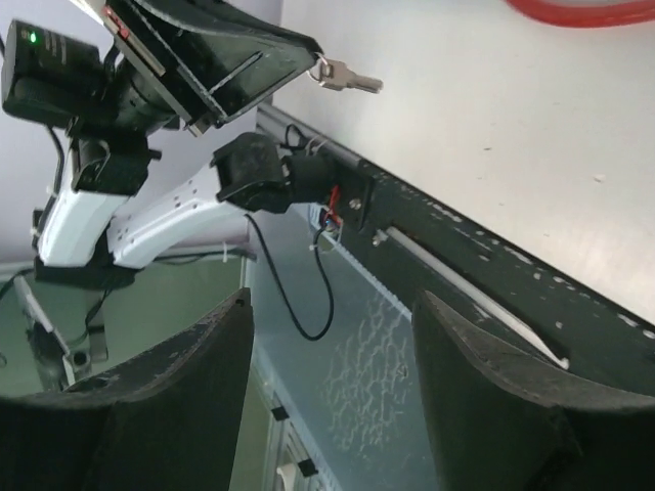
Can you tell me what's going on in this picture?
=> A black and white robot arm holds a small key on a ring beside a scuffed white tabletop, with the dark fingers of another gripper in the foreground.
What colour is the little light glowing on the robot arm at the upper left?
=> Green
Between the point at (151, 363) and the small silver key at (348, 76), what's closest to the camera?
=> The point at (151, 363)
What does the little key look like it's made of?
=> It looks like it's made of metal.
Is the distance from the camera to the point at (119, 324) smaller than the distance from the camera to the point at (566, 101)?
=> No
